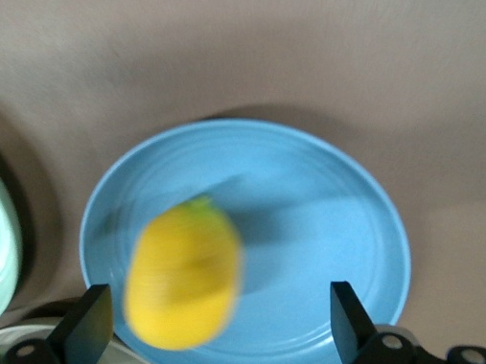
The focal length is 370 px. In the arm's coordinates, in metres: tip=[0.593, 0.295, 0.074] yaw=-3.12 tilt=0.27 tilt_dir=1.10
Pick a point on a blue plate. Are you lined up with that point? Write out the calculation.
Blue plate: pixel (321, 239)
Spot straight below the gripper: (241, 214)
Error right in the image ≈ 0.049 m
Error up in the image ≈ -0.013 m
Image right, in the arm's axes = (cos(yaw), sin(yaw)) = (cos(-3.12), sin(-3.12)) = (-1.000, -0.022)
Image up, in the arm's axes = (-sin(yaw), cos(yaw)) = (0.022, -1.000)
Move = error right · image right + error up · image up = 0.049 · (-1.000, -0.022) + (-0.013) · (0.022, -1.000) = (-0.049, 0.012) m
Target = tip + move = (0.593, 0.295) + (-0.049, 0.012) = (0.544, 0.307) m
Length of the move = √((-0.049)² + 0.012²) = 0.050 m
Lined up (within 0.02 m)? 0.050 ≥ 0.02, so no
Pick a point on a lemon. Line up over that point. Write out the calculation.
Lemon: pixel (183, 278)
Spot straight below the gripper: (241, 214)
Error right in the image ≈ -0.022 m
Error up in the image ≈ -0.008 m
Image right, in the arm's axes = (cos(yaw), sin(yaw)) = (cos(-3.12), sin(-3.12)) = (-1.000, -0.022)
Image up, in the arm's axes = (-sin(yaw), cos(yaw)) = (0.022, -1.000)
Move = error right · image right + error up · image up = -0.022 · (-1.000, -0.022) + (-0.008) · (0.022, -1.000) = (0.022, 0.008) m
Target = tip + move = (0.593, 0.295) + (0.022, 0.008) = (0.615, 0.303) m
Length of the move = √(0.022² + 0.008²) = 0.023 m
Already lined up (within 0.02 m)? 0.023 ≥ 0.02, so no
